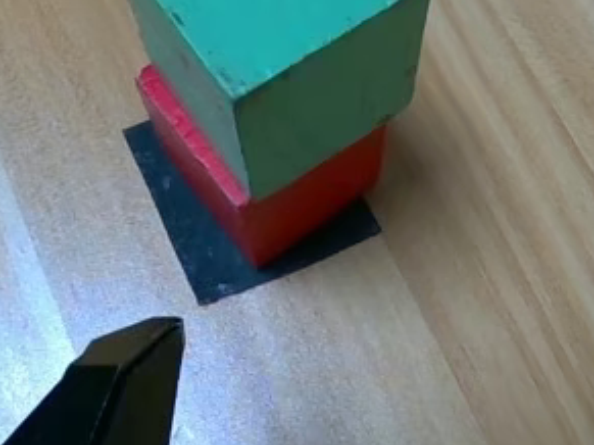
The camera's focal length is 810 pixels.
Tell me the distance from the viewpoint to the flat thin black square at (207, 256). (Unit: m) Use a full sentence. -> The flat thin black square at (207, 256) is at a depth of 0.206 m.
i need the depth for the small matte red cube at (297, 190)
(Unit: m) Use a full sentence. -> The distance between the lens and the small matte red cube at (297, 190) is 0.179 m.
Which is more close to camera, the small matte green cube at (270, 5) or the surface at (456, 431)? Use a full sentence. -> Of the small matte green cube at (270, 5) and the surface at (456, 431), nearest the camera position is the small matte green cube at (270, 5).
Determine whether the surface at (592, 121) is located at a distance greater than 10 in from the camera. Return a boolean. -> False
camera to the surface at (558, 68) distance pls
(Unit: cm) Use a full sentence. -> The surface at (558, 68) appears at a camera distance of 22.4 cm.
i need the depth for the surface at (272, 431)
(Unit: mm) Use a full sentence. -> The range from the camera to the surface at (272, 431) is 188 mm.
